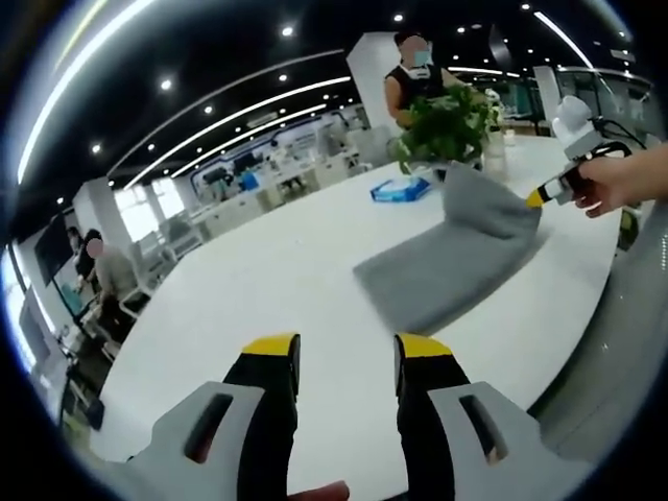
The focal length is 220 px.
As seen in the photo, which lies farther from the camera: the spot at [447, 146] or the spot at [244, 246]?
(a) the spot at [447, 146] (b) the spot at [244, 246]
b
Would you say the spot at [203, 166] sits under 300 centimeters away from the camera?
(a) No (b) Yes
a
What's the depth of the spot at [230, 388] in this frame?
(a) 6 centimeters (b) 9 centimeters
a
Identify the one closer to the camera: the spot at [179, 386] or the spot at [511, 330].
(a) the spot at [179, 386] (b) the spot at [511, 330]
b
what depth is the spot at [224, 214] at
(a) 465 centimeters (b) 132 centimeters (c) 248 centimeters
c
Between the spot at [203, 166] and the spot at [224, 214], what's the distance?
(a) 389 centimeters (b) 217 centimeters
a
